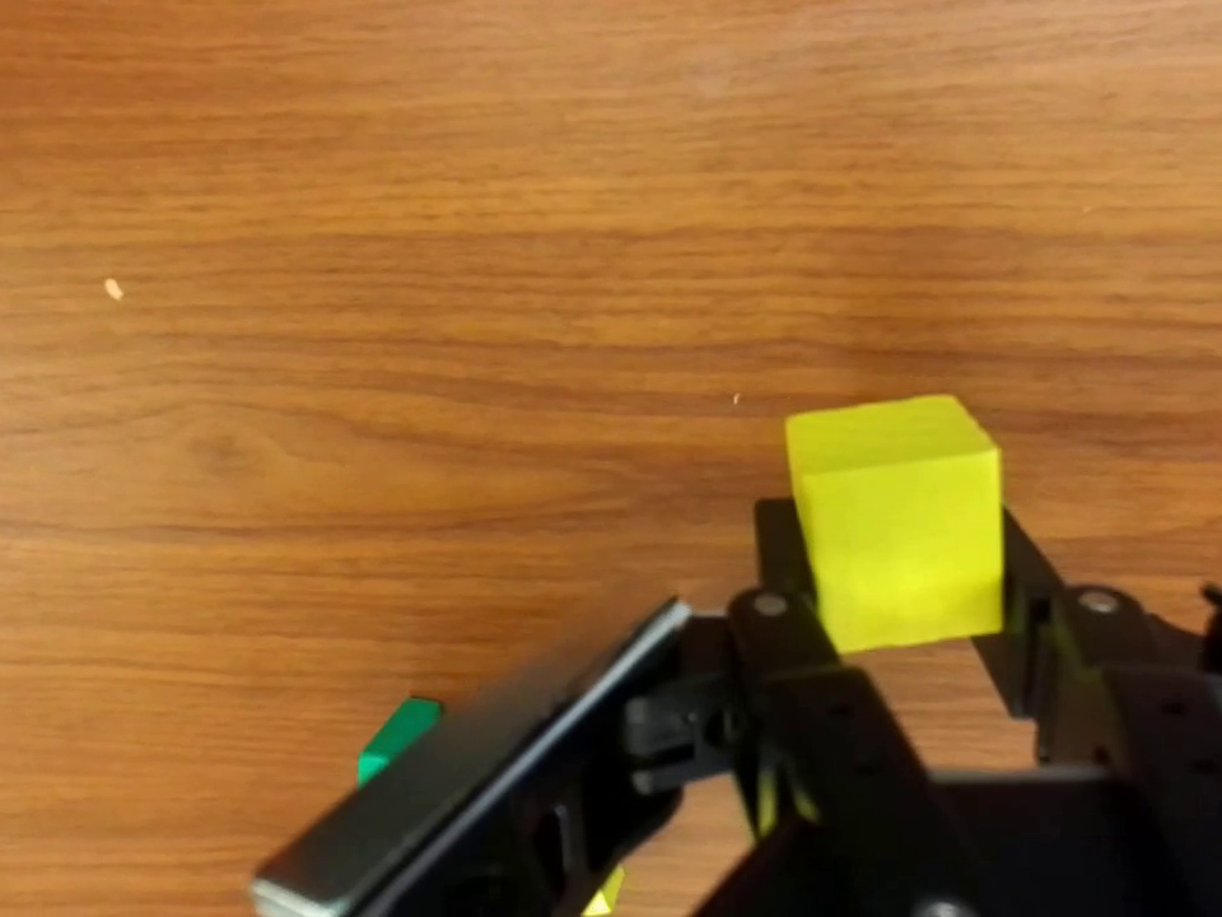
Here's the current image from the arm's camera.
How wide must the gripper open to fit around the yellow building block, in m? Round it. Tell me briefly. About 0.03 metres.
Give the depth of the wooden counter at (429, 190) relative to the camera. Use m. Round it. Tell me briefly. About 0.23 metres.
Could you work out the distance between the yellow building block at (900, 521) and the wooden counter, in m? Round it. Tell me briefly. Somewhere around 0.16 metres.
